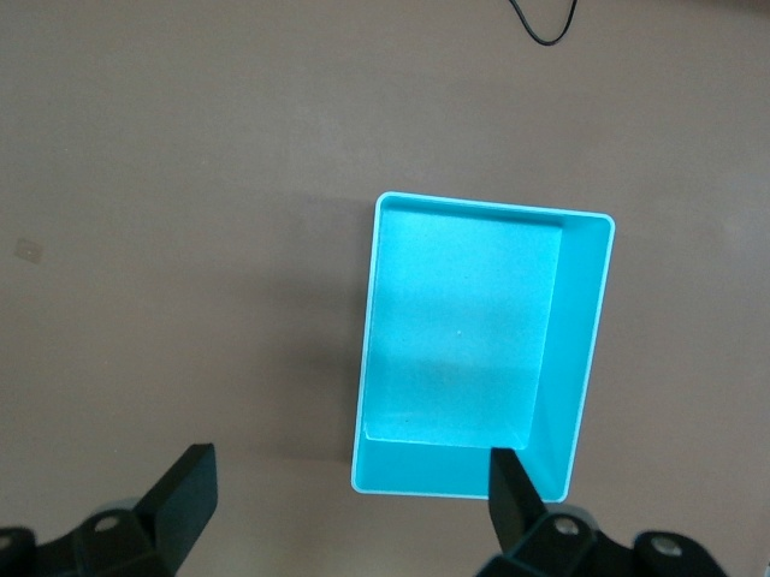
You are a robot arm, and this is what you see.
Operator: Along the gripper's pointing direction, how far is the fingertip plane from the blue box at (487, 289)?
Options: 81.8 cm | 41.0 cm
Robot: 41.0 cm
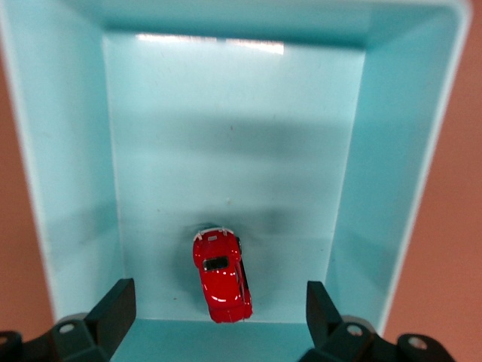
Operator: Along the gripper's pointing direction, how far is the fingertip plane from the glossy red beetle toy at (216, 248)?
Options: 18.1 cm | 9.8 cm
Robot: 9.8 cm
